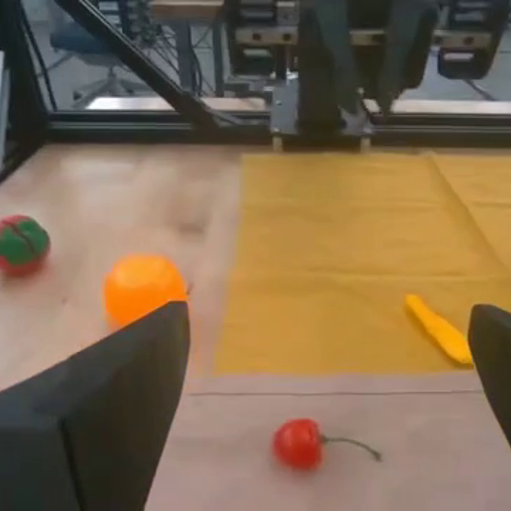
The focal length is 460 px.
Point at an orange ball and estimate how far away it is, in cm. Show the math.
Position in the image: (145, 283)
Endpoints: (104, 300), (176, 269)
Size in the image = sqrt((176 - 104)**2 + (300 - 269)**2) = 78 px
Physical size ~ 4.8 cm
Distance = focal length * physical size / size in the image = 460 * 4.8 / 78 = 28.3 cm
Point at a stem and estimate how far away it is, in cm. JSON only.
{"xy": [325, 439], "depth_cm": 24.4}
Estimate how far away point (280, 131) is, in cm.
55.0
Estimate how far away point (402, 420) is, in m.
0.26
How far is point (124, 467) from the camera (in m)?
0.07
